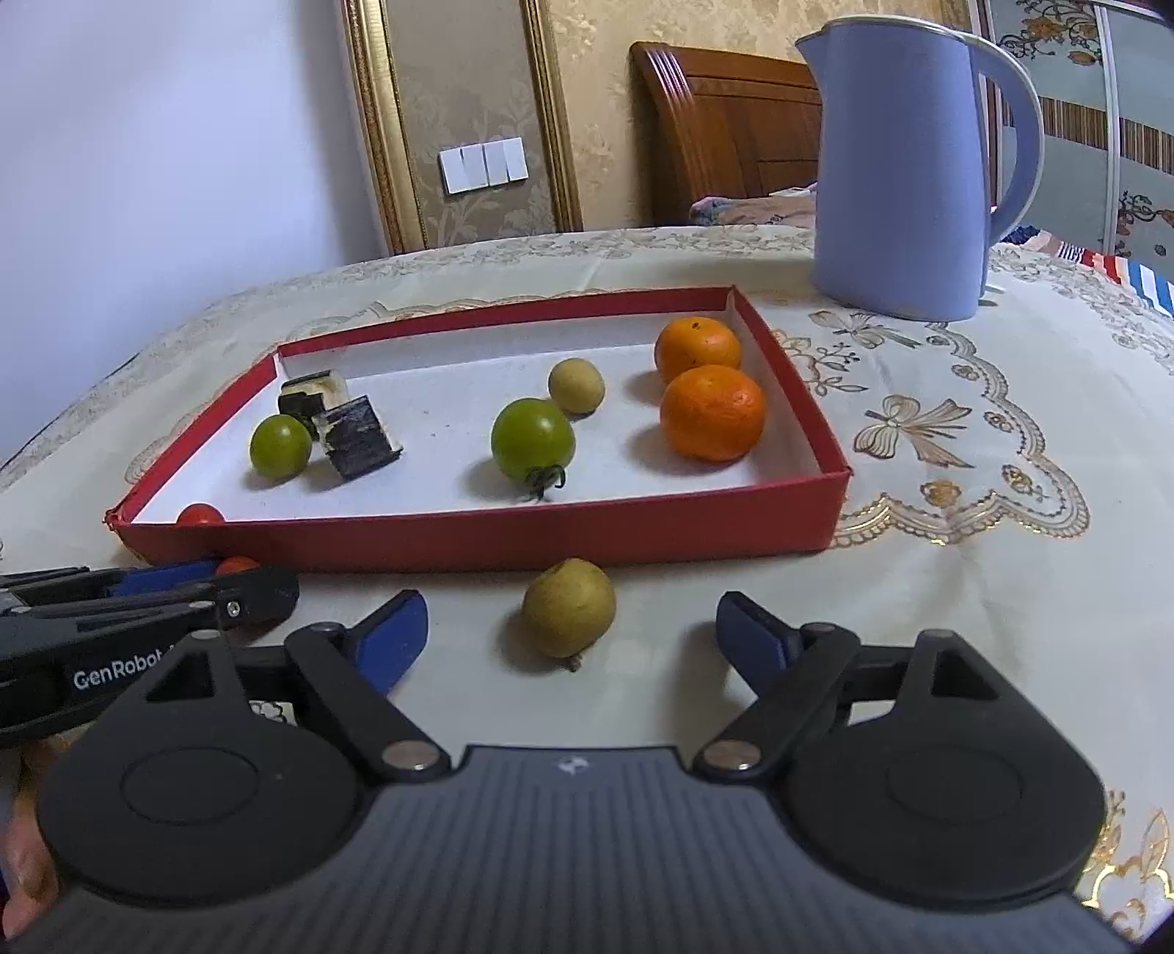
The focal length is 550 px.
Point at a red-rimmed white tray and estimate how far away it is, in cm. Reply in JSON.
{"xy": [438, 379], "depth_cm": 32.7}
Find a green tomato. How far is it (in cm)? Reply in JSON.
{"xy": [279, 448], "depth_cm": 24.8}
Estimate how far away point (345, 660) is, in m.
0.078
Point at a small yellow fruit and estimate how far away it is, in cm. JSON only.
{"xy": [577, 382], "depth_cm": 25.8}
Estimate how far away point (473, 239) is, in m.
1.006
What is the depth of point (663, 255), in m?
0.509
